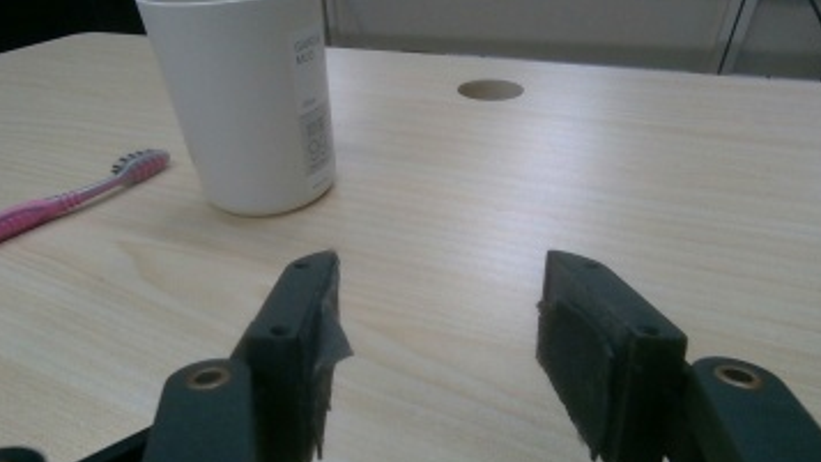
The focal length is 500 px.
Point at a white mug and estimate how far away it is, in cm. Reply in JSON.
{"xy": [244, 90], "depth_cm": 20.4}
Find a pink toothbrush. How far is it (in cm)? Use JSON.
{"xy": [31, 214], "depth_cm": 24.3}
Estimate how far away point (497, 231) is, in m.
0.22
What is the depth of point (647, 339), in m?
0.07
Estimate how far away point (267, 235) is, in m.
0.23
